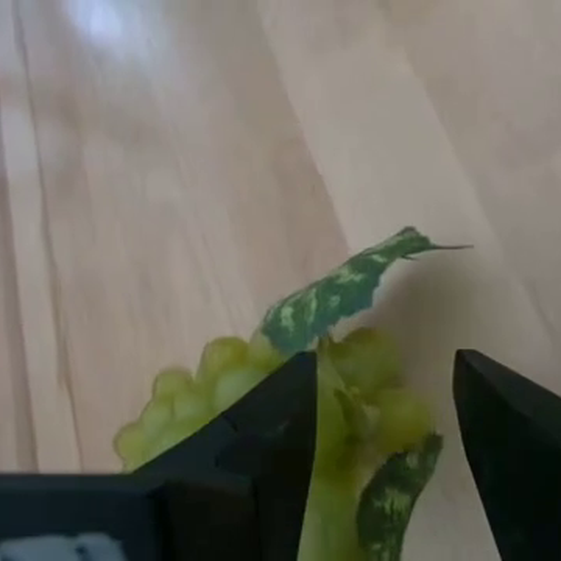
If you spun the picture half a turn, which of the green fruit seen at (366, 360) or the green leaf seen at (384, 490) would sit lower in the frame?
The green fruit
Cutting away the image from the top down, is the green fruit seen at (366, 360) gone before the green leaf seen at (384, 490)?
Yes
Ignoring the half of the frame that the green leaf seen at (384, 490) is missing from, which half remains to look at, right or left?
Right
